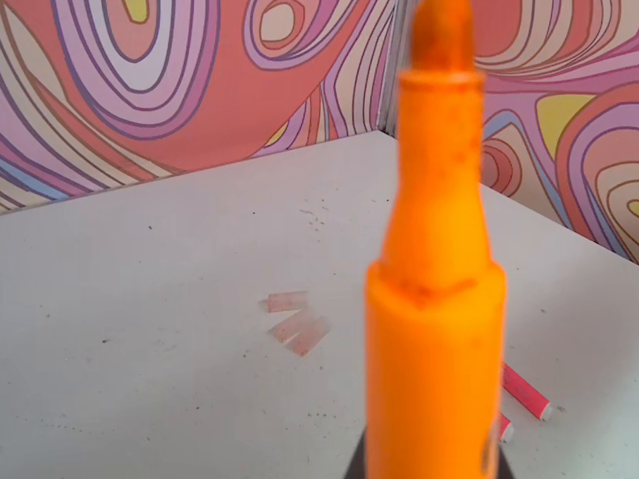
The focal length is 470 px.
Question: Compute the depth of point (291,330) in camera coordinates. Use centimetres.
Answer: Roughly 45.3 centimetres

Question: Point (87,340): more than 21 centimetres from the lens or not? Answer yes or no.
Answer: Yes

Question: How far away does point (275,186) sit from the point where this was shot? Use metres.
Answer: Roughly 0.670 metres

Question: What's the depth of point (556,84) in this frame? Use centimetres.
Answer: Roughly 65.7 centimetres

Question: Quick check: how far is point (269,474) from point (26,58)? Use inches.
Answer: Roughly 18.2 inches

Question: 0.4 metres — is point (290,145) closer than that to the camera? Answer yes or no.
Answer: No

